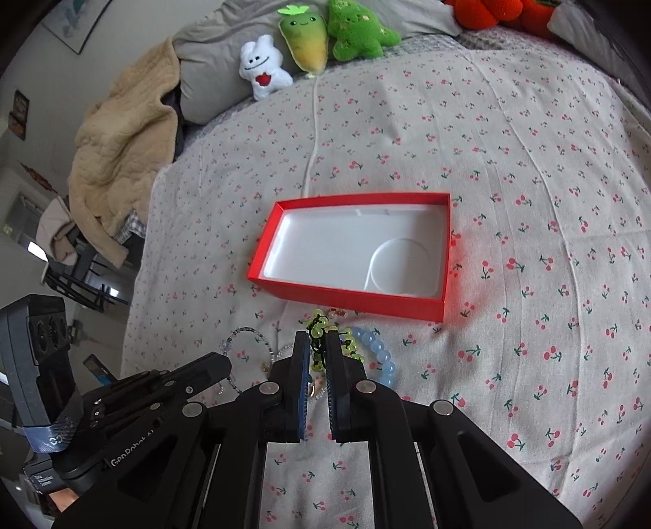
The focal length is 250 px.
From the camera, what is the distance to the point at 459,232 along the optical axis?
215 millimetres

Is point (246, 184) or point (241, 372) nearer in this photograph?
point (241, 372)

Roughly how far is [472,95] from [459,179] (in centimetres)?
18.0

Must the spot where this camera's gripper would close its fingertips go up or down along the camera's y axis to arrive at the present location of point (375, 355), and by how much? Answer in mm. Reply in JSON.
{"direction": "down", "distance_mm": 36}

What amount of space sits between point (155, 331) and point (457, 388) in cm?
47.3

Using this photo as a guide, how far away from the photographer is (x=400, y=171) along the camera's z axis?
10.29 inches

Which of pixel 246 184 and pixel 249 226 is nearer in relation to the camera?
pixel 249 226

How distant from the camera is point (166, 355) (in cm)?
34.8

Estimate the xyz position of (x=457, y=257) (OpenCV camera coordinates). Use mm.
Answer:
(130, -16, 207)

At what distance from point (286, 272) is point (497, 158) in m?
0.278

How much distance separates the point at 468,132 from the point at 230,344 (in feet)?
1.348

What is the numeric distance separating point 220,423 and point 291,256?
0.666ft

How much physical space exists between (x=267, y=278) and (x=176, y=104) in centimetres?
92.5

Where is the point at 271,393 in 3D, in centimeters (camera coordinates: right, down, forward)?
(-1.5, 3.8, 7.2)

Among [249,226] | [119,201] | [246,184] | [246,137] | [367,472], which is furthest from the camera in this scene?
[119,201]

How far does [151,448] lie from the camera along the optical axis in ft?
0.140

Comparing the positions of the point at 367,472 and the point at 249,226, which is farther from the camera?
the point at 249,226

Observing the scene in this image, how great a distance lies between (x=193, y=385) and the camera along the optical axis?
0.451 feet

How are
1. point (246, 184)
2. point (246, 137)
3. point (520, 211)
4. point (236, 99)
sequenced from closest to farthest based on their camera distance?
point (520, 211) < point (246, 184) < point (246, 137) < point (236, 99)

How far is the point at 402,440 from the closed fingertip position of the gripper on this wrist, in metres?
0.082

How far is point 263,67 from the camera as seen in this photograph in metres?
0.466

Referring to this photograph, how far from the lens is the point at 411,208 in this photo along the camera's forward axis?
203 mm

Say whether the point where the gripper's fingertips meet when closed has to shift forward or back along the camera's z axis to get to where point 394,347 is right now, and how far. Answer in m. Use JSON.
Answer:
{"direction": "forward", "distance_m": 0.075}

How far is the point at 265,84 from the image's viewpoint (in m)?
0.500

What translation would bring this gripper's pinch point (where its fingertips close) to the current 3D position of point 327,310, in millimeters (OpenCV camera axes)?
(8, 0, 121)

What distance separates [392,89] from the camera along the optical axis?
30.0cm

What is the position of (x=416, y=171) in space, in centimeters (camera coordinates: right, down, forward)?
(11.2, -11.8, 25.3)
